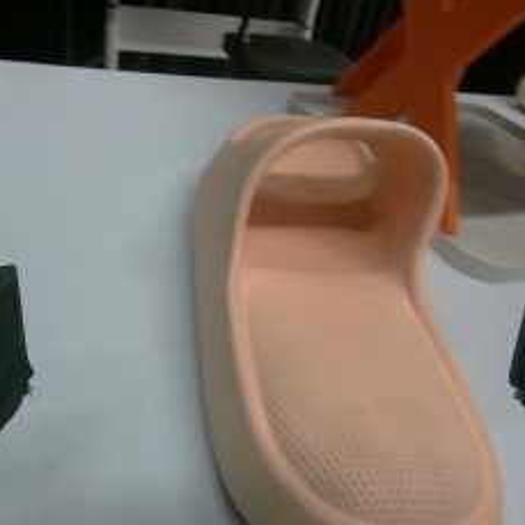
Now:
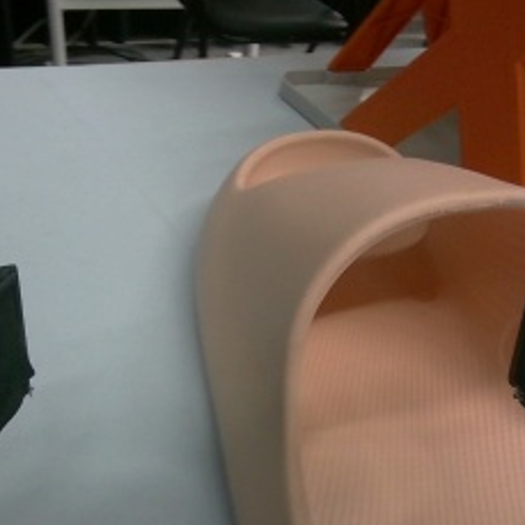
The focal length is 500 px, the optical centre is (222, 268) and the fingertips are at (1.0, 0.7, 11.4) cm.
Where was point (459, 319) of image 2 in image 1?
[380, 239]
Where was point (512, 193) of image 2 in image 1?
[392, 124]
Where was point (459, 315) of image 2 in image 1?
[383, 238]
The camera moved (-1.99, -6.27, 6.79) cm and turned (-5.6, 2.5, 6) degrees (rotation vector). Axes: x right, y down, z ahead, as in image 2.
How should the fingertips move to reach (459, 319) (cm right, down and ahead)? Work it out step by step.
In image 1: (380, 239)
Lens distortion: small
Without the rotation = (380, 239) rotated by (5.6, -2.5, -6) degrees = (352, 175)
Disparity in y = 175 - 319 = -144 px
Pixels from centre = 175 - 268 = -93 px
Depth = (focal length · move down - pixels from centre · move ahead) / disparity = (500 · (-6.27) - (-93) · 6.79) / (-144) = (-3135 - (-631.47)) / (-144) = -2503.53 / (-144) = 17.4 cm
Right of the camera = (x - centre x) · depth / focal length = (459 - 222) · 17.4 / 500 = 8.2 cm
Down from the camera = (y - centre y) · depth / focal length = (319 - 268) · 17.4 / 500 = 1.8 cm
From the fingertips = (right, down, depth) - fingertips = (8.2, 1.8, 17.4) - (1.0, 0.7, 11.4) = (7.2, 1.1, 6.0) cm
Between the fingers? no
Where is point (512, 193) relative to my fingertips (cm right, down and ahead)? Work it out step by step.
In image 1: (392, 124)
Lens distortion: small
Without the rotation = (392, 124) rotated by (5.6, -2.5, -6) degrees = (355, 55)
Disparity in x = 355 - 512 = -157 px
Pixels from centre = 355 - 222 = 133 px
Depth = (focal length · move right - pixels from centre · move ahead) / disparity = (500 · (-1.99) - 133 · 6.79) / (-157) = (-995 - 903.07) / (-157) = -1898.07 / (-157) = 12.1 cm
Right of the camera = (x - centre x) · depth / focal length = (512 - 222) · 12.1 / 500 = 7.0 cm
Down from the camera = (y - centre y) · depth / focal length = (193 - 268) · 12.1 / 500 = -1.8 cm
From the fingertips = (right, down, depth) - fingertips = (7.0, -1.8, 12.1) - (1.0, 0.7, 11.4) = (6.0, -2.5, 0.7) cm
Between the fingers? no
